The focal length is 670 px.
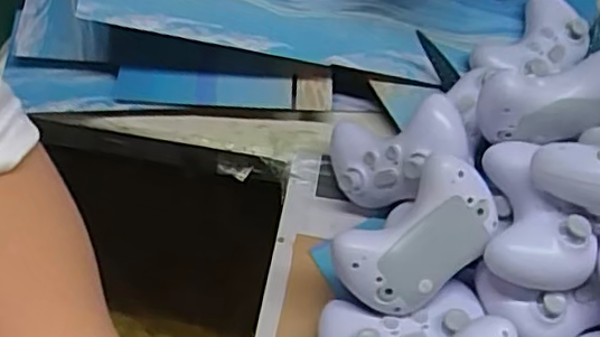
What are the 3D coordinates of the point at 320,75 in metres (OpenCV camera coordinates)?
(0.018, -0.082, 0.594)

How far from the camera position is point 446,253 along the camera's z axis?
1.432ft

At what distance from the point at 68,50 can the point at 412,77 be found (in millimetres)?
304

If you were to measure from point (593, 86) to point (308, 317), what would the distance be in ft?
0.872

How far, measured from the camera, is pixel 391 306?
44.4cm

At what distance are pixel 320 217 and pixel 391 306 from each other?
12.3 centimetres

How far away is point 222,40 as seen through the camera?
550 millimetres

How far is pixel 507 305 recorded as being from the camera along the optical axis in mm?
453

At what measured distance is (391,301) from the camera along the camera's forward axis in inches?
17.33

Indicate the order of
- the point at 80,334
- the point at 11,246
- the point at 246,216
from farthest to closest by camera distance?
the point at 246,216, the point at 11,246, the point at 80,334

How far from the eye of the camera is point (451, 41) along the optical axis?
24.50 inches

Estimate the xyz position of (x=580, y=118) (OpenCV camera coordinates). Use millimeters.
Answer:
(207, -37, 495)

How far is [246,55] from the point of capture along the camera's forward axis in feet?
1.889

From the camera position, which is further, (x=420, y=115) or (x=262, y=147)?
(x=262, y=147)

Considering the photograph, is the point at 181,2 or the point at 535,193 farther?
the point at 181,2

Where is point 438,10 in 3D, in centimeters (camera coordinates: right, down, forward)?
(12.7, -14.5, 61.9)

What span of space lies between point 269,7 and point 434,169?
21.8 centimetres

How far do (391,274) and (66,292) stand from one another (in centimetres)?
24.4

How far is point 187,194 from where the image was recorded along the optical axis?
845mm

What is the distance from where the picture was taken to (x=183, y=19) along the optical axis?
54.4cm

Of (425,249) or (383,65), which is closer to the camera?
(425,249)

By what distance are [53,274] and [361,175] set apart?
30.9cm

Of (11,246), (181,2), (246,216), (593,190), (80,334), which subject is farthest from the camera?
(246,216)
